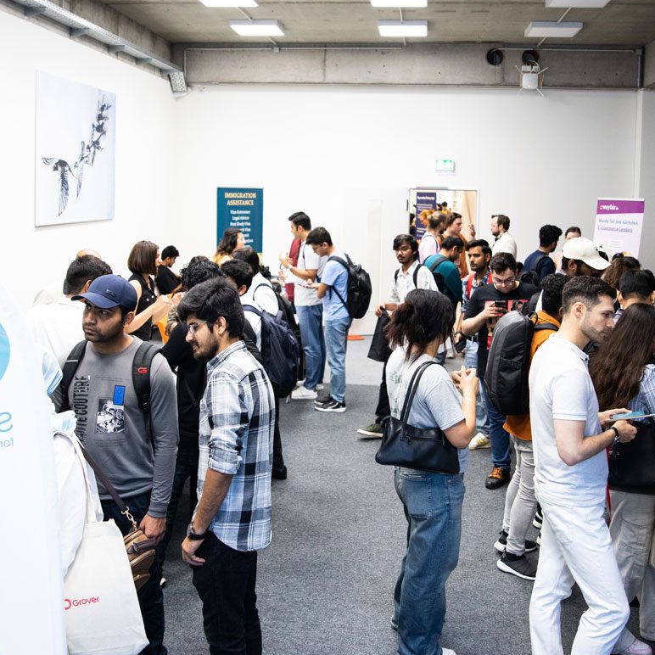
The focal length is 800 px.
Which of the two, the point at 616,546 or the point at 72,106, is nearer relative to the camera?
the point at 616,546

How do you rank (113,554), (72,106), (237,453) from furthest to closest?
(72,106)
(237,453)
(113,554)

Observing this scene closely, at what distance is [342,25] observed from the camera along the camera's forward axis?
10.4 metres

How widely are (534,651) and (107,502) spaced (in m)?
1.68

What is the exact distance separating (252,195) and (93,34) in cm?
378

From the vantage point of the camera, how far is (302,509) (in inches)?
196

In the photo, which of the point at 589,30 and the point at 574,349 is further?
the point at 589,30

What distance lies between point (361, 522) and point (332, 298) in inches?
114

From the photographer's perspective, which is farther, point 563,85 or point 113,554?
point 563,85

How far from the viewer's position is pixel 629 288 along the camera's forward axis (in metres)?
3.96

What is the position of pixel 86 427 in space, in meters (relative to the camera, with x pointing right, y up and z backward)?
(-0.88, -0.36, -2.92)

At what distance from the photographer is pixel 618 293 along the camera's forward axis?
4.35 metres

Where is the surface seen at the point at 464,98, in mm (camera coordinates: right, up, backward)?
(2018, 3368, -11785)

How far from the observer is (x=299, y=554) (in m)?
4.35

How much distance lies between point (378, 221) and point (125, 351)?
8.97 m

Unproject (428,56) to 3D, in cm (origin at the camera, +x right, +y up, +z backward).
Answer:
(146, 394, -1162)

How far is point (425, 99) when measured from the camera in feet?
38.7

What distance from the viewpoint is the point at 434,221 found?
9.12m

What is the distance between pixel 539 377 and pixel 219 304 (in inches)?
46.3

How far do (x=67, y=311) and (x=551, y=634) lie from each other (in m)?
2.31

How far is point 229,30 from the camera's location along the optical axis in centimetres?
1090

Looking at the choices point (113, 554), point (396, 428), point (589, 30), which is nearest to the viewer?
point (113, 554)

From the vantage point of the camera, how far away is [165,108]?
1167 cm
